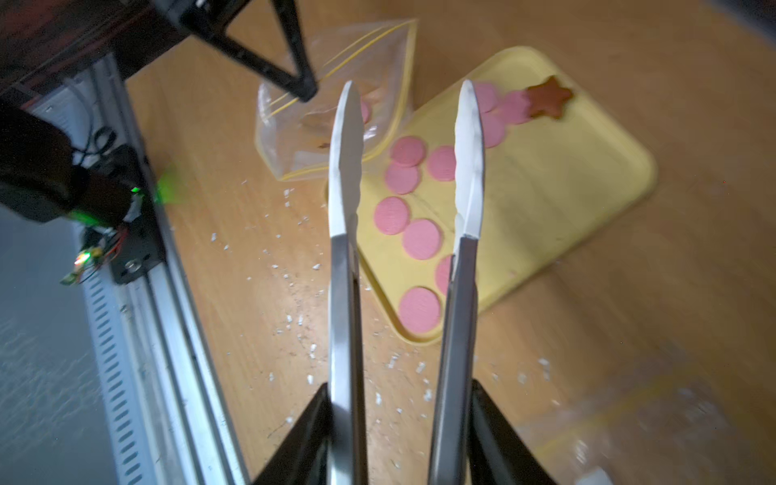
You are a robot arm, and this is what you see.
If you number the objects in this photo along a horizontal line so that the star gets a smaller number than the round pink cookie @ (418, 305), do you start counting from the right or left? right
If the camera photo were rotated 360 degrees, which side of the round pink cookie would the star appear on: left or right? right
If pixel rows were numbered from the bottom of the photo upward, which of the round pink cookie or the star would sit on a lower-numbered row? the round pink cookie
